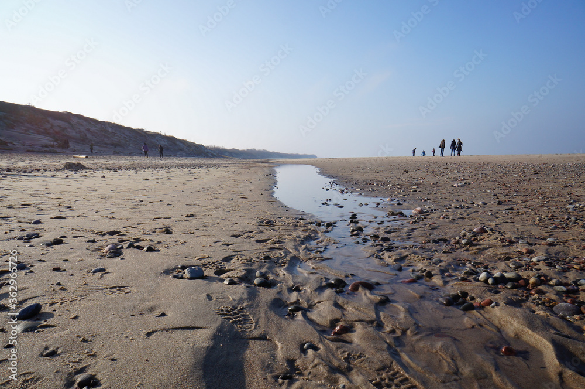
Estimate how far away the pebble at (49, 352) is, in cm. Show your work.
Opposite edges: (40, 353), (57, 353)
Actual size ≈ 12.1 cm
Size in the image = 57 - 40 = 17 px
Focal length ≈ 300 px
Depth = focal length × actual size / size in the image = 300 × 12.1 / 17 = 213.5 cm
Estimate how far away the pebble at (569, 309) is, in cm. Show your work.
Opposite edges: (553, 306), (581, 313)
Actual size ≈ 27.7 cm
Size in the image = √((581 - 553)² + (313 - 306)²) = 29 px
Depth = focal length × actual size / size in the image = 300 × 27.7 / 29 = 286.6 cm
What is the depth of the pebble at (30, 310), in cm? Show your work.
Opposite edges: (16, 318), (41, 305)
Actual size ≈ 23.0 cm
Size in the image = √((41 - 16)² + (318 - 305)²) = 28 px
Depth = focal length × actual size / size in the image = 300 × 23.0 / 28 = 246.4 cm
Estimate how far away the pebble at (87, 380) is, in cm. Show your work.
Opposite edges: (75, 385), (99, 380)
Actual size ≈ 15.1 cm
Size in the image = √((99 - 75)² + (385 - 380)²) = 25 px
Depth = focal length × actual size / size in the image = 300 × 15.1 / 25 = 181.2 cm
